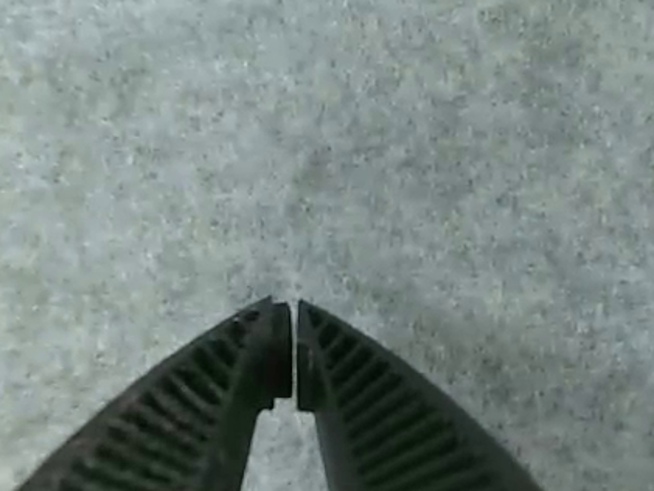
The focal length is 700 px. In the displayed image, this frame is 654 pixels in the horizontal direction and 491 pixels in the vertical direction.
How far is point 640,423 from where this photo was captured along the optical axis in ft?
0.50

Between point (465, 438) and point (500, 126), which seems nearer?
point (465, 438)

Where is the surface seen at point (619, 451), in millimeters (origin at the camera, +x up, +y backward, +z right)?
(-44, -151, 62)

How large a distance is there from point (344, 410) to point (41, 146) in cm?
9.0

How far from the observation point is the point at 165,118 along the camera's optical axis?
150 mm

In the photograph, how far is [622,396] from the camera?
0.496 feet

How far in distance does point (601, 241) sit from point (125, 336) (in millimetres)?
103

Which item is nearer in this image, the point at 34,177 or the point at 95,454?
the point at 95,454

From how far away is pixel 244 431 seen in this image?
11.1cm

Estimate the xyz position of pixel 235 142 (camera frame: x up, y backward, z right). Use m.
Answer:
(0.022, -0.151, -0.020)

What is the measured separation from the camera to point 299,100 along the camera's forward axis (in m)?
0.15

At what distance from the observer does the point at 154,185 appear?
150 mm

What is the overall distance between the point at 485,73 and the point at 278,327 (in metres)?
0.07

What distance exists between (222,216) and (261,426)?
1.76 inches

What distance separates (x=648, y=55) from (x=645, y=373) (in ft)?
0.23

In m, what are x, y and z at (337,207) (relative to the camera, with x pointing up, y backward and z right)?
(0.008, -0.151, 0.002)

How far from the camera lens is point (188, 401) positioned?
0.339 feet

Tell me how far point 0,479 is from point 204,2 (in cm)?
10.9

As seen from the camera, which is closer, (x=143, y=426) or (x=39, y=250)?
(x=143, y=426)

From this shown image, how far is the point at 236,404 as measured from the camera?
108 mm

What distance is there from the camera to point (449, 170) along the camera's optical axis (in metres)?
0.15
